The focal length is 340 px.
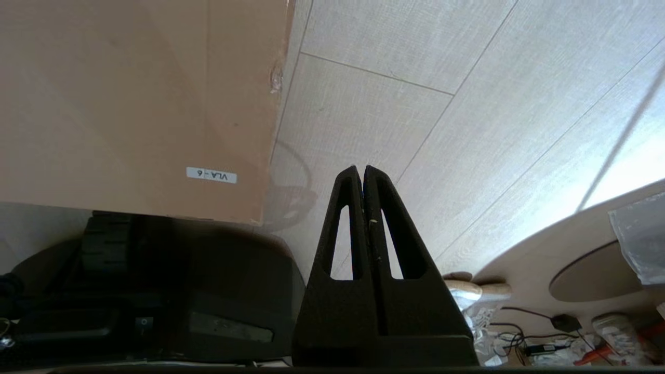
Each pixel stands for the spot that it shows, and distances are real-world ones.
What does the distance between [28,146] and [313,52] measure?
26.6 centimetres

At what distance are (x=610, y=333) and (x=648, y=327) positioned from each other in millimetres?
136

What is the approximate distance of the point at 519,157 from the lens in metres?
0.521

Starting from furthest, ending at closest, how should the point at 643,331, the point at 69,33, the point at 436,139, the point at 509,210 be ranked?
the point at 643,331 → the point at 509,210 → the point at 436,139 → the point at 69,33

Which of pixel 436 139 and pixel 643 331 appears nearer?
pixel 436 139

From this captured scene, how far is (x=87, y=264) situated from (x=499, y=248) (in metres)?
0.750

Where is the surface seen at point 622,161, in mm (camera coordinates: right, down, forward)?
(478, -48, 546)

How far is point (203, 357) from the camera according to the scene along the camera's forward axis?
0.362m

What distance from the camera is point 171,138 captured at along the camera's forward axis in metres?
0.256

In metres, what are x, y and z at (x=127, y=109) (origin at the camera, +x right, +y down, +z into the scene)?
(-0.147, -0.057, 0.237)

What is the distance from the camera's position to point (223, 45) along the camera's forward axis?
0.707 feet

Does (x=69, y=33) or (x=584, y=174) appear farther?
(x=584, y=174)

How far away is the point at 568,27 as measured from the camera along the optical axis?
0.368 metres

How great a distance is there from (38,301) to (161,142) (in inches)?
10.78

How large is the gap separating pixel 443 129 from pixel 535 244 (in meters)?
0.451

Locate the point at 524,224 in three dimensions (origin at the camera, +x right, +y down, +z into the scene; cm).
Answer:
(38.6, 6.9, 67.2)

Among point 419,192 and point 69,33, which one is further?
point 419,192

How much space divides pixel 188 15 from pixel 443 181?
0.450m

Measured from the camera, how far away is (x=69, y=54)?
209mm

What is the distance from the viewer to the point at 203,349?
366 millimetres

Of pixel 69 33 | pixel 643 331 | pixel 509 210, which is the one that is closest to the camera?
pixel 69 33

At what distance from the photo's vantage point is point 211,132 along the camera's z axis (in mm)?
255

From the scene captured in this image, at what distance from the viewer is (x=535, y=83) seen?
1.377ft
